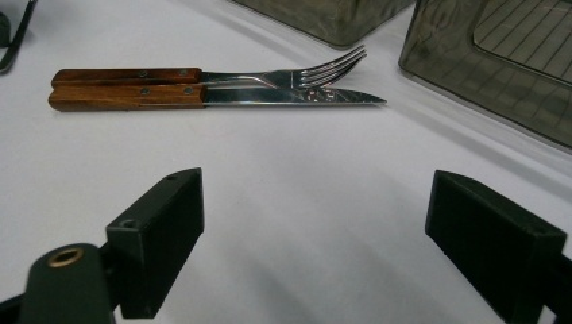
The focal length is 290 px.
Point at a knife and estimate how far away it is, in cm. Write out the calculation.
Pixel: (161, 97)
Endpoints: (49, 98), (370, 95)
Apparent size = sqrt((370 - 49)^2 + (98 - 95)^2) = 321 px
True size ≈ 19.4 cm
Depth = focal length * true size / apparent size = 290 * 19.4 / 321 = 17.5 cm
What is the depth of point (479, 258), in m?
0.072
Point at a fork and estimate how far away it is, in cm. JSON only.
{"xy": [315, 77], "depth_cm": 18.5}
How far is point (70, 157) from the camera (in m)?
0.161
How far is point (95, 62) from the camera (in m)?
0.217
